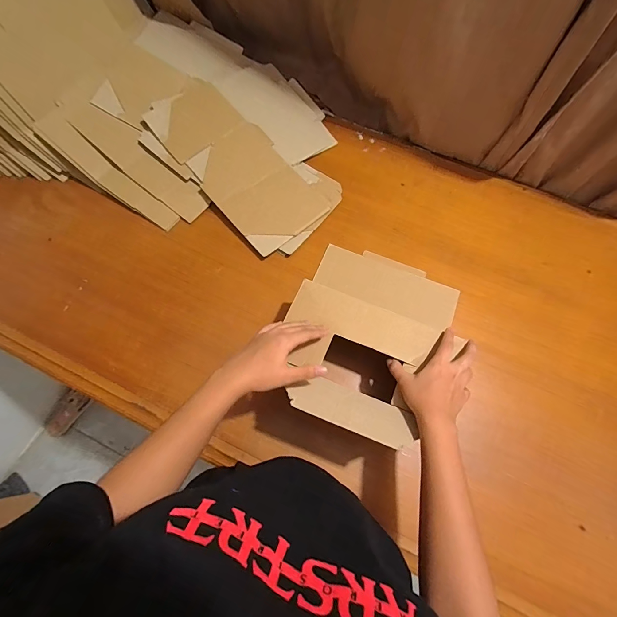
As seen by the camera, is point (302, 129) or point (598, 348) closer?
point (598, 348)

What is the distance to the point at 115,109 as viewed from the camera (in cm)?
69.4

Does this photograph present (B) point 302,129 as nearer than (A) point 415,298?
No

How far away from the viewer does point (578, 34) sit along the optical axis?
482 mm

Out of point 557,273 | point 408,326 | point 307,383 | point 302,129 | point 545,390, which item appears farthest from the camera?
point 302,129

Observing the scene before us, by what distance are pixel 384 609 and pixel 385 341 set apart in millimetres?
352

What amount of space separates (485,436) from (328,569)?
1.482 ft

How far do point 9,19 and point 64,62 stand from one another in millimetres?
94

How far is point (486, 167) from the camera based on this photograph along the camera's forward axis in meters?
0.77

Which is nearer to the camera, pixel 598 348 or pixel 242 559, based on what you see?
pixel 242 559

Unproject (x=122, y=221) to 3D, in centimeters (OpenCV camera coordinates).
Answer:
(-37.3, -17.4, 69.1)

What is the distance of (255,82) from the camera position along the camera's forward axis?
0.76m

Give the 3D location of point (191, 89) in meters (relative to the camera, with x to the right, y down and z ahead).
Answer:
(-0.250, -0.466, 0.735)

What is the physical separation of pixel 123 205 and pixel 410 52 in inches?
23.99

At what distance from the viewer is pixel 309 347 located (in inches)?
19.55

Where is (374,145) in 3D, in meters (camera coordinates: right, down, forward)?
(0.151, -0.374, 0.789)

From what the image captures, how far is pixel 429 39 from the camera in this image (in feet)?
1.86

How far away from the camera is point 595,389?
1.933 feet

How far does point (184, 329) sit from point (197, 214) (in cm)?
24.4

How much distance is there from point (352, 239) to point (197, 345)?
0.36 meters

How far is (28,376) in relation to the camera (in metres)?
1.10

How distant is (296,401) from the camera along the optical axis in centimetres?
43.5

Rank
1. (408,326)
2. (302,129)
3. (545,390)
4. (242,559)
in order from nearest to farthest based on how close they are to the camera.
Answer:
1. (242,559)
2. (408,326)
3. (545,390)
4. (302,129)
